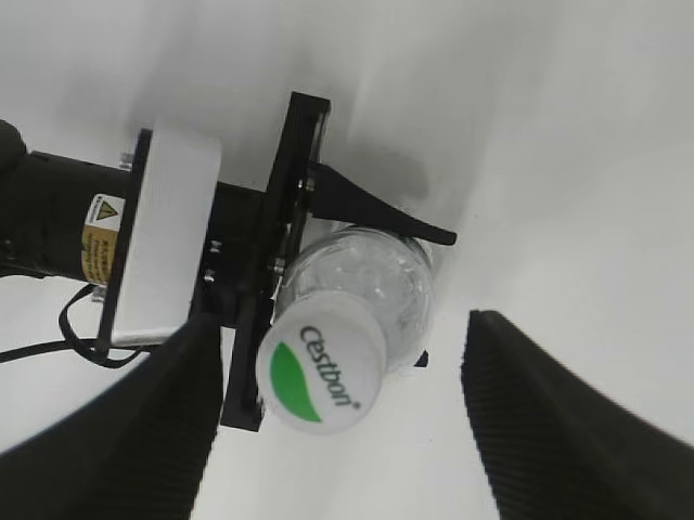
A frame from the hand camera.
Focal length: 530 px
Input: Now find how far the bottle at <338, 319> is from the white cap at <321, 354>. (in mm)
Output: Looks like 9mm.
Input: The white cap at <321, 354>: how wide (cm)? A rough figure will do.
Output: About 3cm.
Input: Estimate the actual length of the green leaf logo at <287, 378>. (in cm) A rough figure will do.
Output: I'd guess 2cm.
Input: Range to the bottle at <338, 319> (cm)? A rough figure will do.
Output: Roughly 13cm.
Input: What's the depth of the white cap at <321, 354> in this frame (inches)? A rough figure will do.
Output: It's about 5in away.
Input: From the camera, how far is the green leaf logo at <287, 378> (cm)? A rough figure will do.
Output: It's about 13cm away.
